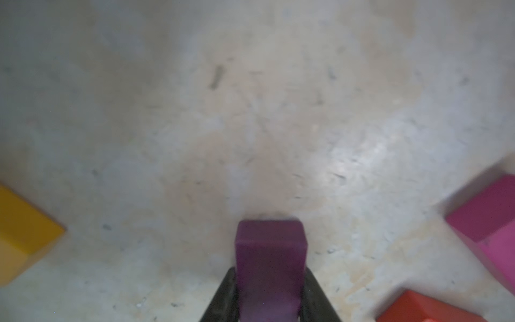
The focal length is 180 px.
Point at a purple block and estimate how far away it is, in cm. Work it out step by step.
Position in the image: (270, 243)
Edges: (236, 271), (304, 271)
Span in the image = 304 - 236 = 68 px
True span ≈ 2.7 cm
Depth = focal length · true span / span in the image = 180 · 2.7 / 68 = 7.1 cm
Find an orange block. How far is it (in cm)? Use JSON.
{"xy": [414, 307], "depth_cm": 8.9}
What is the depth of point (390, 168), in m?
0.070
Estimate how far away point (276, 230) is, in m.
0.073
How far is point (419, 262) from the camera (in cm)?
8.7
